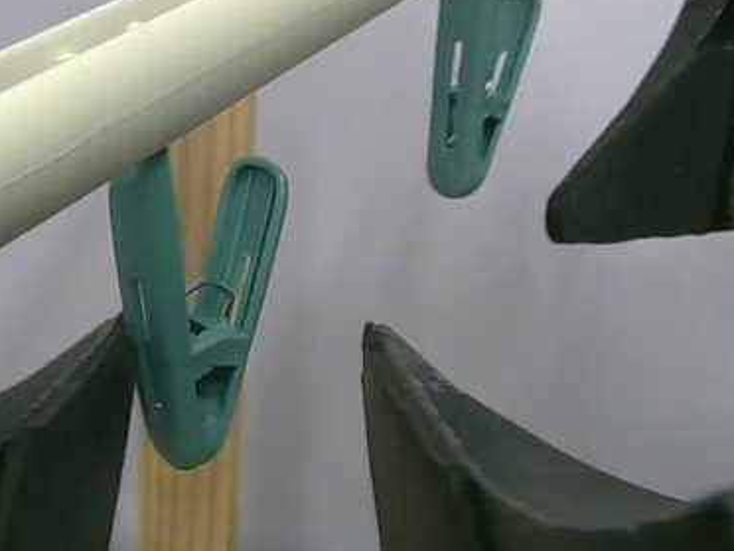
<question>Compared with the jaws, is the teal clip at (488, 18) on the left or the right? Tell me briefly.</question>
<answer>Hmm, right.</answer>
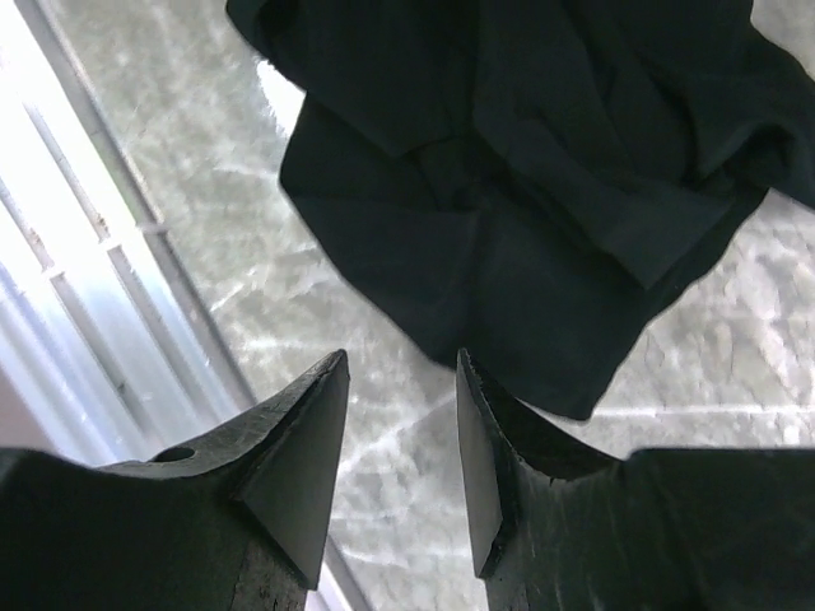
<question>Compared with the jaws, is the black cloth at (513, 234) on the left or the right? Tell me briefly.</question>
<answer>Hmm, right.</answer>
